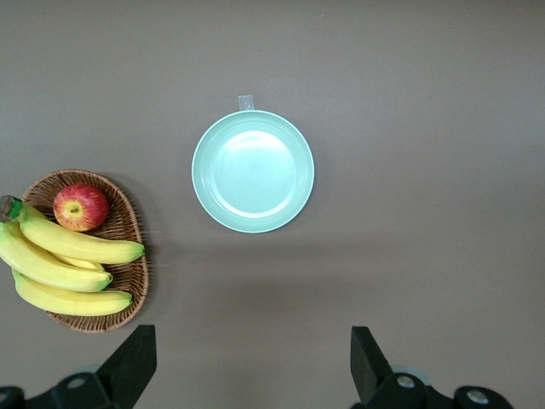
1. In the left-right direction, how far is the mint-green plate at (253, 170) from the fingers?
left: 2.7 centimetres
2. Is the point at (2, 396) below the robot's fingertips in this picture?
yes
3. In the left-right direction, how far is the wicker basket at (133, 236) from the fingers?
left: 22.8 centimetres
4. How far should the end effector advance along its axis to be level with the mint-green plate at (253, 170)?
around 39.5 centimetres
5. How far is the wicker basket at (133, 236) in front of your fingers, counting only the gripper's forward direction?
around 38.7 centimetres
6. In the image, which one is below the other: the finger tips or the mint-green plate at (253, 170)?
the finger tips
